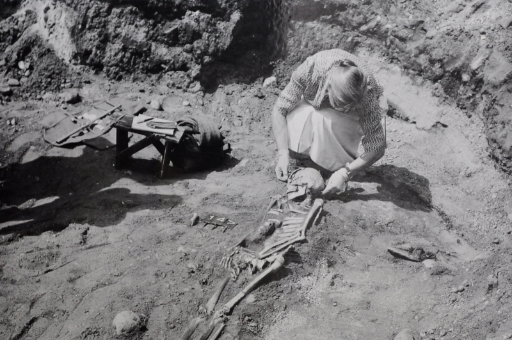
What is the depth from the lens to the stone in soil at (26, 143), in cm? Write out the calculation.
Edge pixels: (7, 151), (39, 132)
True size across the line of sight ≈ 44.3 cm
Apparent size = √((39 − 7)² + (151 − 132)²) = 37 px
Focal length ≈ 400 px
Distance = focal length × true size / apparent size = 400 × 44.3 / 37 = 478.9 cm
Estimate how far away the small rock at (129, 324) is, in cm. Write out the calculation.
Edge pixels: (112, 323), (145, 323)
True size across the line of sight ≈ 22.8 cm
Apparent size = 145 − 112 = 33 px
Distance = focal length × true size / apparent size = 400 × 22.8 / 33 = 276.4 cm
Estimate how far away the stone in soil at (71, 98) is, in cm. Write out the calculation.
Edge pixels: (62, 97), (81, 97)
True size across the line of sight ≈ 25.2 cm
Apparent size = 81 − 62 = 19 px
Distance = focal length × true size / apparent size = 400 × 25.2 / 19 = 530.5 cm
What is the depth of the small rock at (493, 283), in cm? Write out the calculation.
Edge pixels: (491, 274), (491, 290)
True size across the line of sight ≈ 12.1 cm
Apparent size = 290 − 274 = 16 px
Distance = focal length × true size / apparent size = 400 × 12.1 / 16 = 302.5 cm
